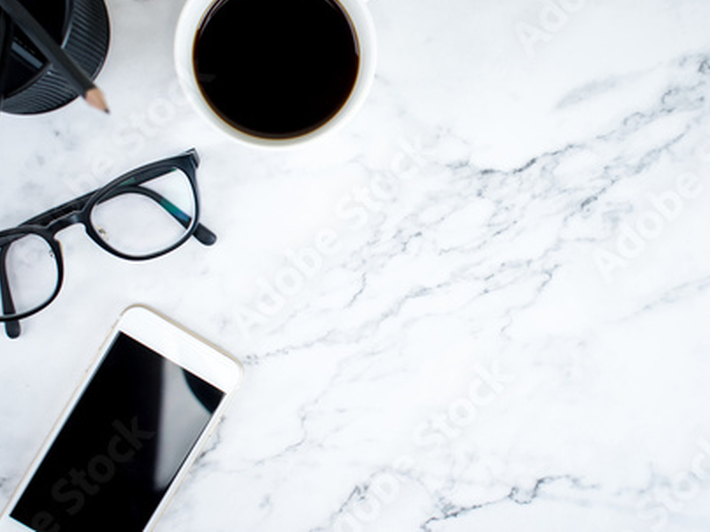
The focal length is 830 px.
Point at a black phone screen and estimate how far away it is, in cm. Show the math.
Location: (118, 445)
Edges: (48, 531), (181, 369)
Size in pixels = √((181 − 48)² + (531 − 369)²) = 210 px
Physical size ≈ 11.0 cm
Depth = focal length × physical size ÷ size in pixels = 830 × 11.0 ÷ 210 = 43.5 cm
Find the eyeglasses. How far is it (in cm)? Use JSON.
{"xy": [104, 216], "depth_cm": 42.8}
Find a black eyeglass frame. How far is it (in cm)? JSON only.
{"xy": [85, 220], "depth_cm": 41.4}
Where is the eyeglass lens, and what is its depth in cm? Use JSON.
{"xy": [9, 269], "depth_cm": 43.3}
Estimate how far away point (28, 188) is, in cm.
42.6
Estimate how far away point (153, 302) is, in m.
0.435
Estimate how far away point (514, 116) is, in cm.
42.6
